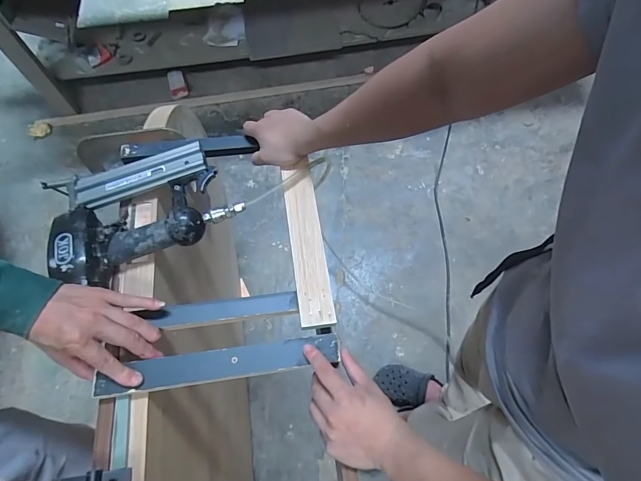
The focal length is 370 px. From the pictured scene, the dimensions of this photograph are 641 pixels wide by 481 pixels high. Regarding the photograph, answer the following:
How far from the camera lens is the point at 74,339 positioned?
1.263ft

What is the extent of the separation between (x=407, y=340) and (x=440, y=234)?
421mm

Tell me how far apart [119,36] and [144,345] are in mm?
1697

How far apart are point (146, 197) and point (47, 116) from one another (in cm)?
154.0

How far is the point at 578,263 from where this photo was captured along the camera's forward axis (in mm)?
276

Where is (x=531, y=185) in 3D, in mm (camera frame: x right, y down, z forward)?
(841, -221, 1499)

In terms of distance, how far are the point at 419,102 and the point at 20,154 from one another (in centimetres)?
179.1

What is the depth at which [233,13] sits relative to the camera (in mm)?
1704

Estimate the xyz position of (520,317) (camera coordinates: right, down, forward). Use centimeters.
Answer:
(23.2, 9.0, 43.6)

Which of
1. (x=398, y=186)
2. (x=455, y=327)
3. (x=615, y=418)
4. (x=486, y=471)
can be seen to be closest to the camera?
(x=615, y=418)

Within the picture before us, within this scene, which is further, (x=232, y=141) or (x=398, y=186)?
(x=398, y=186)

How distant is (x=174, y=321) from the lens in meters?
0.460

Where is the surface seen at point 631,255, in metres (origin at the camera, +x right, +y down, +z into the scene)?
(0.189, 0.009, 0.231)

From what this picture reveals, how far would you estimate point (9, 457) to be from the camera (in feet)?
1.657

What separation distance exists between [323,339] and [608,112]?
13.89 inches

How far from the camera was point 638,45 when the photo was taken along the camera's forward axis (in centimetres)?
21.4

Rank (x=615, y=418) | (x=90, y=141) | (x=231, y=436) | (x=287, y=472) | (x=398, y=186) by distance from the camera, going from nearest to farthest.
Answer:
(x=615, y=418) < (x=90, y=141) < (x=231, y=436) < (x=287, y=472) < (x=398, y=186)

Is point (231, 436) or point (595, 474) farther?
point (231, 436)

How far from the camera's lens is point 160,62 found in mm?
1595

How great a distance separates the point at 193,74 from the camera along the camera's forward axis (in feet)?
5.415

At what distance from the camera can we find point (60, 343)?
1.269 ft

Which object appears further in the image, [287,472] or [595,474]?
[287,472]

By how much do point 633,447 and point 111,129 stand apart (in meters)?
1.899
